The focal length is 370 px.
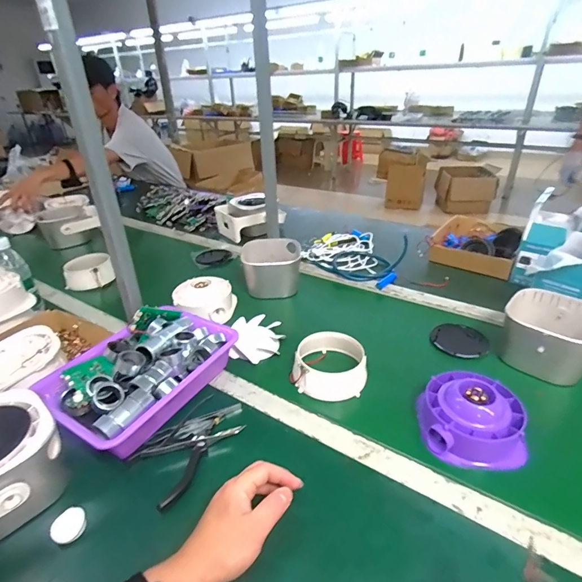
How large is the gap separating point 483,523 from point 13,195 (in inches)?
63.68

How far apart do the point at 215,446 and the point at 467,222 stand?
38.73 inches

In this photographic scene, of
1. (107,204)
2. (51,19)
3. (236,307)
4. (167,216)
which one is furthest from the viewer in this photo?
(167,216)

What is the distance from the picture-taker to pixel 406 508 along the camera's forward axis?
449mm

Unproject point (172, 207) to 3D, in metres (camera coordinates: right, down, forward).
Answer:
(-0.447, -0.315, 1.405)

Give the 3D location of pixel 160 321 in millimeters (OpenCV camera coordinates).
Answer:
(-235, 55, 667)

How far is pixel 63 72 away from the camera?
0.519 meters

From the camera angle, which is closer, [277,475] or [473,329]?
[277,475]

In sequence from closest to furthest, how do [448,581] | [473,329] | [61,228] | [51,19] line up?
[448,581]
[51,19]
[473,329]
[61,228]

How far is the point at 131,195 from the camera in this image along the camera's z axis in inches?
72.38

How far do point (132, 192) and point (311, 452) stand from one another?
5.785ft

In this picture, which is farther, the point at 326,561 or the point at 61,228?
the point at 61,228

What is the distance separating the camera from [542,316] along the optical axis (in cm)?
71.2

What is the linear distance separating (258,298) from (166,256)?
1.354 meters

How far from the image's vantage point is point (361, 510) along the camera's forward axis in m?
0.448

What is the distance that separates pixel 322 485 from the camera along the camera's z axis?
1.551 feet

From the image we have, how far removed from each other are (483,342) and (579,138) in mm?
1608

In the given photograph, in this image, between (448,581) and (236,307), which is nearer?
(448,581)

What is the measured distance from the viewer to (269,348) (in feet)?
2.383

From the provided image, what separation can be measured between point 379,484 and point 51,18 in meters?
0.758

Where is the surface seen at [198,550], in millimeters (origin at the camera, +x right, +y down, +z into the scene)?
(-88, 249, 356)

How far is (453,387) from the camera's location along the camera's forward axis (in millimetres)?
545

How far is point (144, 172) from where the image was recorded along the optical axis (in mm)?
1981
